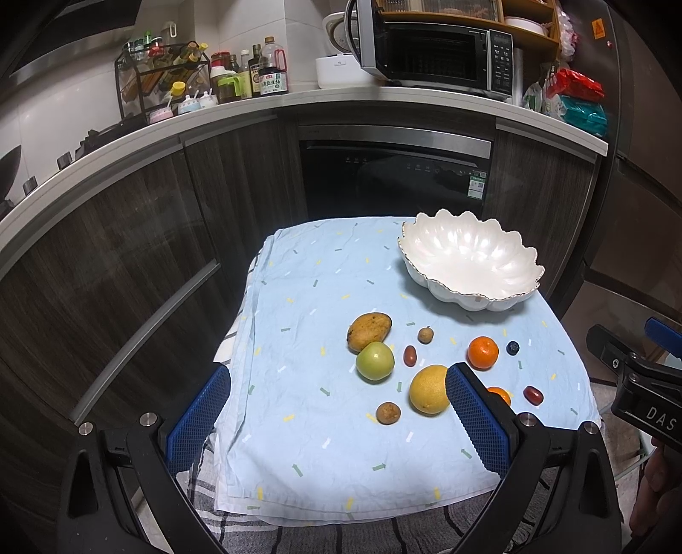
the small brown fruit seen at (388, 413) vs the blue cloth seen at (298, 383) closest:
the small brown fruit
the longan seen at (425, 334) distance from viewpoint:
35.4cm
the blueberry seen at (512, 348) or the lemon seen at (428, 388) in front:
the lemon
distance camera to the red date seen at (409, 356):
33.4cm
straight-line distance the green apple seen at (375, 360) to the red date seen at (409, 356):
6.2cm
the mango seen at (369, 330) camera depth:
34.6cm
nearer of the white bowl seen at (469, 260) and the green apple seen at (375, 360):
the green apple
